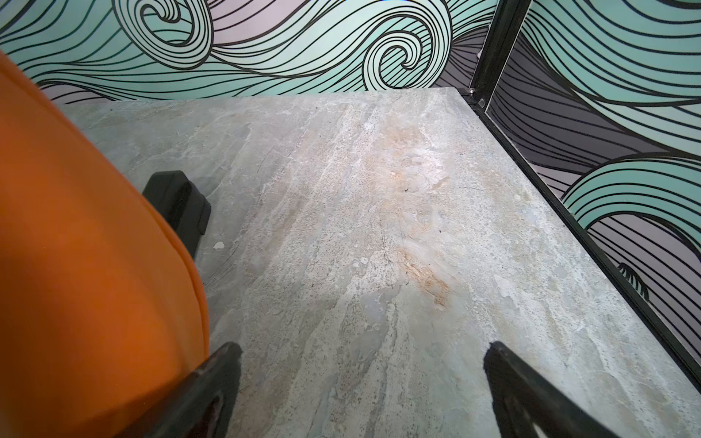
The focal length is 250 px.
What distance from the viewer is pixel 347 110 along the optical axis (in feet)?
1.19

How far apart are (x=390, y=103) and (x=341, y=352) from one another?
0.33 m

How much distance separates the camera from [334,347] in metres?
0.16

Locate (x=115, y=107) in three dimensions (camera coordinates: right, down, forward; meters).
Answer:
(-0.335, -0.141, 0.340)

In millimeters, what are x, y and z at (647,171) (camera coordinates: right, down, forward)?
(272, -39, 229)

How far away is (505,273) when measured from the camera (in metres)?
0.20

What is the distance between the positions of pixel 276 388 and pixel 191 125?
1.054ft

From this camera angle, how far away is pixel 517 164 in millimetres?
303

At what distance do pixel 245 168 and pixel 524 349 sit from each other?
29.5cm

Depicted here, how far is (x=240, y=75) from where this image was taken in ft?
1.30

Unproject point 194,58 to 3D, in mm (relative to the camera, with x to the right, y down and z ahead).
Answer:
(-248, -224, 372)

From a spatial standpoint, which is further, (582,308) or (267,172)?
(267,172)

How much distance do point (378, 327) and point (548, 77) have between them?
37.2 centimetres

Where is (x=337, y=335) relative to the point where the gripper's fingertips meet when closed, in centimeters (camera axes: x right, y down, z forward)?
(-1.4, 2.5, 7.2)

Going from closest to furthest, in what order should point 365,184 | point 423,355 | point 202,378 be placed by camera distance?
point 202,378
point 423,355
point 365,184

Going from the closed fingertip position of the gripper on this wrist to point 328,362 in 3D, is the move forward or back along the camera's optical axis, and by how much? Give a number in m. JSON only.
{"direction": "forward", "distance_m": 0.062}

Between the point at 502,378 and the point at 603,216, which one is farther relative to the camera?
the point at 603,216

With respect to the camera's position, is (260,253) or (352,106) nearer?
(260,253)

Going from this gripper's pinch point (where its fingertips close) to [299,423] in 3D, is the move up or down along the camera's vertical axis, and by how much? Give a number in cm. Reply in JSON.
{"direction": "down", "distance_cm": 5.8}

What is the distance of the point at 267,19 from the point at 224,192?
10.39 inches

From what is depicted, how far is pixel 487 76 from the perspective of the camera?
419 mm

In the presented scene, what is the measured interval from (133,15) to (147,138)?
174mm

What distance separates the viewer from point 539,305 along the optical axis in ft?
0.62

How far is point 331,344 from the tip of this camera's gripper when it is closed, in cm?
7.7

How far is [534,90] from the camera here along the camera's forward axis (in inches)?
13.50

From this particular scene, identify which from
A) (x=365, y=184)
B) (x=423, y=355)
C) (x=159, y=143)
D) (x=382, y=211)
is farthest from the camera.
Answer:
(x=159, y=143)

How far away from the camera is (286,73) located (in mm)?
404
